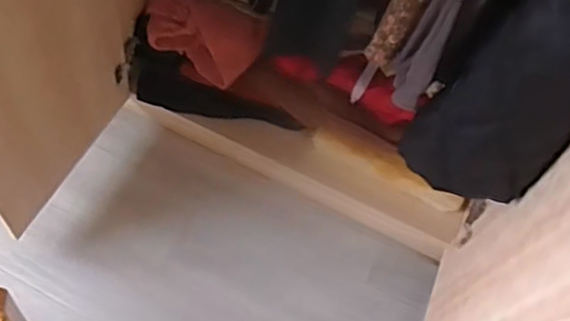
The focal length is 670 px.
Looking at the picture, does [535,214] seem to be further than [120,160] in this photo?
No

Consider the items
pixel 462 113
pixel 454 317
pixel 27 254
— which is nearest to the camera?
pixel 462 113

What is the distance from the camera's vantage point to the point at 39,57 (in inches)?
39.69

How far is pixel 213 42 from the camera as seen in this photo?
1279 millimetres

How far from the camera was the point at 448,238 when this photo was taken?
1367mm

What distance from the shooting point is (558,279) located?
811 millimetres

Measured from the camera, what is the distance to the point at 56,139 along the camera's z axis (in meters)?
1.212

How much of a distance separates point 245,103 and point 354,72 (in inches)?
9.03

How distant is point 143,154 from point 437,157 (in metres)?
0.675

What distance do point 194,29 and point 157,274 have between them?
0.513 m

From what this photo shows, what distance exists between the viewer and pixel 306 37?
1118 millimetres

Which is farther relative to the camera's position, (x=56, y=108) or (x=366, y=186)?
(x=366, y=186)

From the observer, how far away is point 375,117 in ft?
4.342

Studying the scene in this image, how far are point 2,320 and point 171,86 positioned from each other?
64.8cm

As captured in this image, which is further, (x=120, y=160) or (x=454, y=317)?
(x=120, y=160)

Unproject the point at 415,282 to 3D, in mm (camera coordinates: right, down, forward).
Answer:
(248, 232, 1378)

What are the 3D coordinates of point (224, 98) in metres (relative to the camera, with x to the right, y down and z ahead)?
(-0.126, -0.128, 1.348)

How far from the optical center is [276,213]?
56.53 inches

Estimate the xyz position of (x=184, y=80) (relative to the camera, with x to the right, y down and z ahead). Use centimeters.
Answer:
(-20.7, -16.3, 133.3)

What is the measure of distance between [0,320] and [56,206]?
0.581 m

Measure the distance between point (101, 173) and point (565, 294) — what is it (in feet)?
3.044

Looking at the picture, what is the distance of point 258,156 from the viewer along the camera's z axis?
1.425 m

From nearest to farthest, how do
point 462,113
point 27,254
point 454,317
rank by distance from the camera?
point 462,113 → point 454,317 → point 27,254
